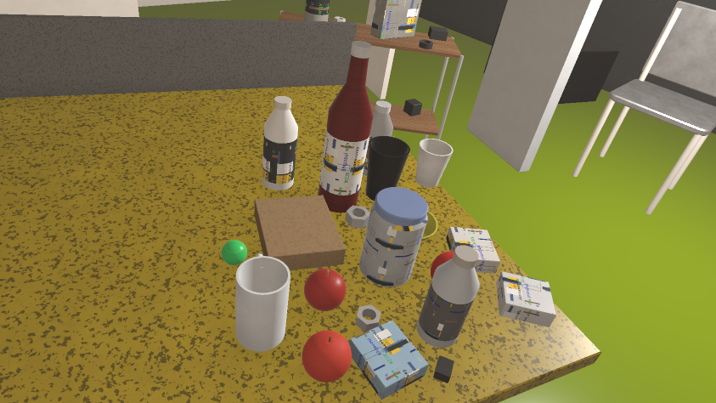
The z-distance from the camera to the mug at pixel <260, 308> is 562 mm.
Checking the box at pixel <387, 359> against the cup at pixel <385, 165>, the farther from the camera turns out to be the cup.
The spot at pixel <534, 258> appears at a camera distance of 1875 mm.
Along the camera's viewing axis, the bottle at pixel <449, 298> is 606 mm out.
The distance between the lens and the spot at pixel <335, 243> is 751 mm.
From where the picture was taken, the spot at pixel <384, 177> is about 878 mm away.
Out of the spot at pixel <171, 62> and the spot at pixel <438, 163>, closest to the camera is the spot at pixel <438, 163>.
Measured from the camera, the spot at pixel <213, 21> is 1107 mm away.
